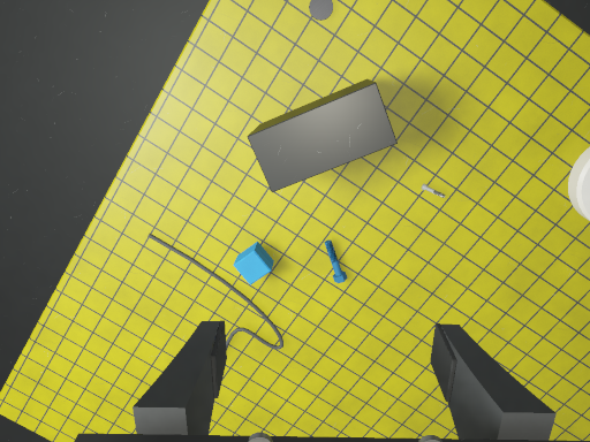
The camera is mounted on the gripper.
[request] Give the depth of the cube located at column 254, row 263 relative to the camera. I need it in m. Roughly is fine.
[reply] around 0.48 metres
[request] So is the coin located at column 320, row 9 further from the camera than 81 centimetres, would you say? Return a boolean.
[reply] false
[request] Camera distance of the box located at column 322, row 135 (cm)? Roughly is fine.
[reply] around 38 centimetres
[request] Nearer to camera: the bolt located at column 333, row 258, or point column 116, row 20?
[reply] the bolt located at column 333, row 258
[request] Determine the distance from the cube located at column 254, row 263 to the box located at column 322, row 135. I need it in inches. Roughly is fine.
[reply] around 6 inches
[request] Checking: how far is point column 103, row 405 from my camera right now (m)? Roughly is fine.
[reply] around 0.59 metres
